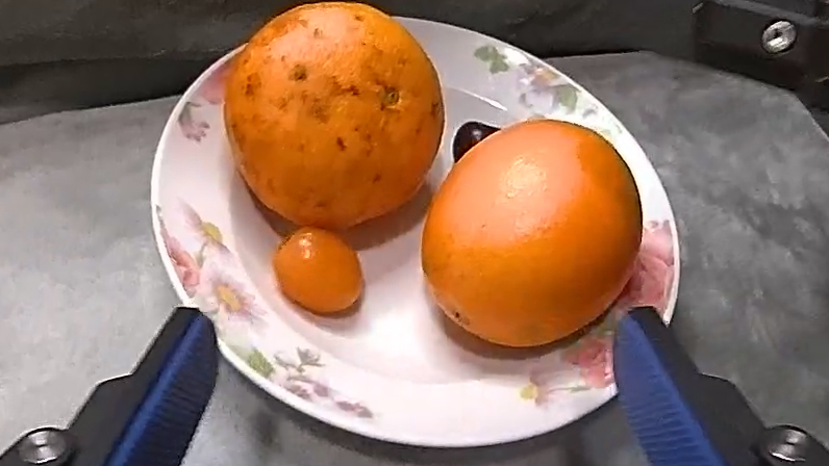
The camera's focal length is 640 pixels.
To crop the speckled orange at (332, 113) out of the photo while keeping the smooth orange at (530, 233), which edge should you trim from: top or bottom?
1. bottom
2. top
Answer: 2. top
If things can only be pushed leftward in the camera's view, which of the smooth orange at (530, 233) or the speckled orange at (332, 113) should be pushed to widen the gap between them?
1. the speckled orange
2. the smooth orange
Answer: 1. the speckled orange
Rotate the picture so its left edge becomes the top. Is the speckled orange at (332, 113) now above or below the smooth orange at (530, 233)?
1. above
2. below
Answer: 1. above
